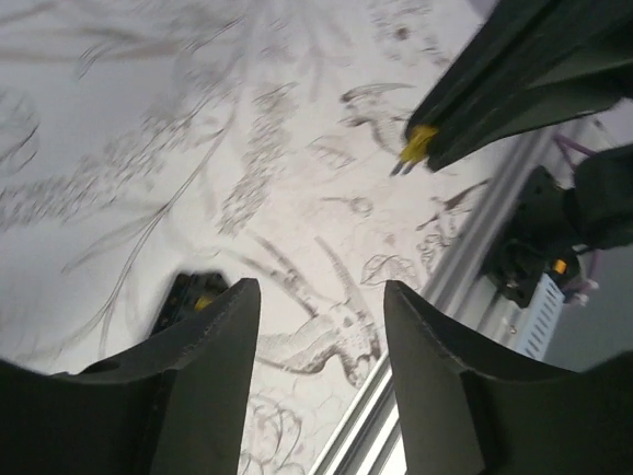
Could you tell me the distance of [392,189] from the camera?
427 mm

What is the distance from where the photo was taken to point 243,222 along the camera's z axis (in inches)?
13.56

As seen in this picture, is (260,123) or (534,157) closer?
(260,123)

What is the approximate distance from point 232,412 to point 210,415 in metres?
0.022

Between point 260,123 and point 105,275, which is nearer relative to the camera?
point 105,275

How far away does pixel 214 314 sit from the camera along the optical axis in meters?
0.107

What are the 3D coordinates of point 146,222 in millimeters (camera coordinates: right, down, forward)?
(-122, -11, 310)

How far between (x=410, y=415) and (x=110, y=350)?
0.233 meters

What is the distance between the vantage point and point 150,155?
32.5 centimetres

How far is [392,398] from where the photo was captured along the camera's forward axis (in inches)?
14.16

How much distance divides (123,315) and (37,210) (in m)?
0.088

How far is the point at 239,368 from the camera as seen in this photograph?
116mm

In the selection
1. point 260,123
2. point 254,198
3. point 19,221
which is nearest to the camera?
point 19,221

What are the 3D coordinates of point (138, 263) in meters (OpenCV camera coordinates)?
(-0.124, 0.018, 0.300)

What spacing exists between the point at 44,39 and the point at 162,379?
0.346 m

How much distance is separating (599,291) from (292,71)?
458 millimetres

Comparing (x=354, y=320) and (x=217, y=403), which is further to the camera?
(x=354, y=320)

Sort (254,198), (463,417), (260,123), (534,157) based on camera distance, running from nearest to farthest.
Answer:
(463,417), (254,198), (260,123), (534,157)

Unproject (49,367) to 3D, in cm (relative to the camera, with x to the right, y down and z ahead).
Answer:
(-16.1, 7.8, 26.0)

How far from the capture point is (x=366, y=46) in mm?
470

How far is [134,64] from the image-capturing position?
34.0 cm

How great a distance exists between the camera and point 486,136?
0.143 metres

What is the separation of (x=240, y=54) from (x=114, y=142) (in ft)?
0.479
